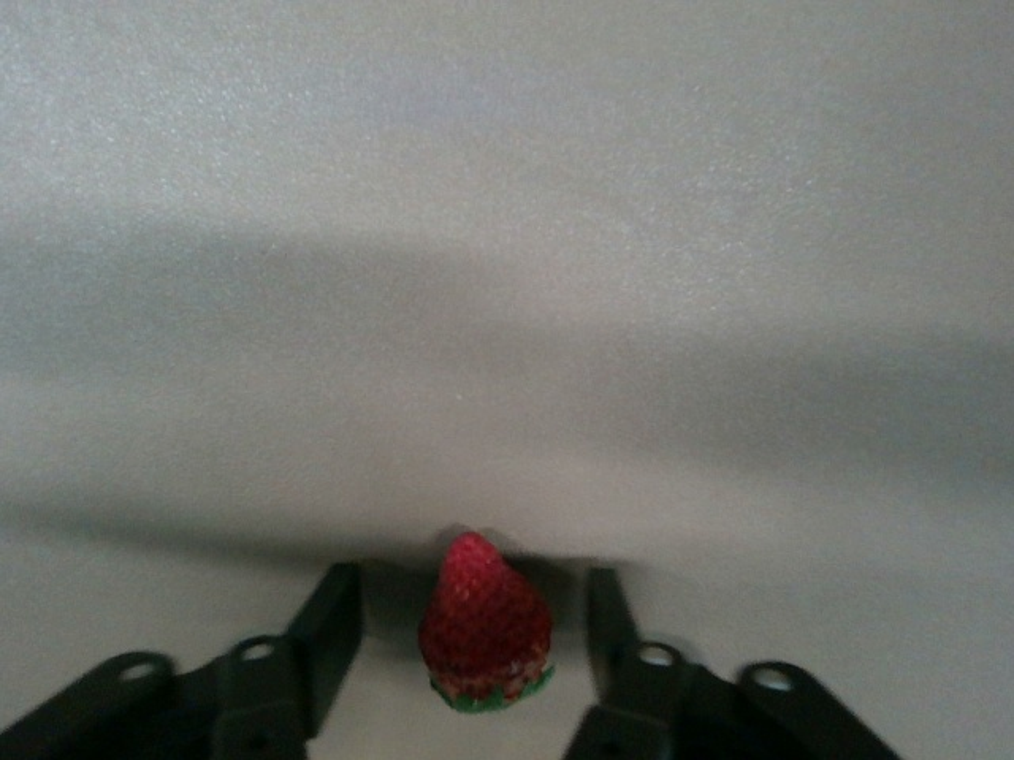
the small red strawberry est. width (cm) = 3.2
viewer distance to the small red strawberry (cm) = 13.5
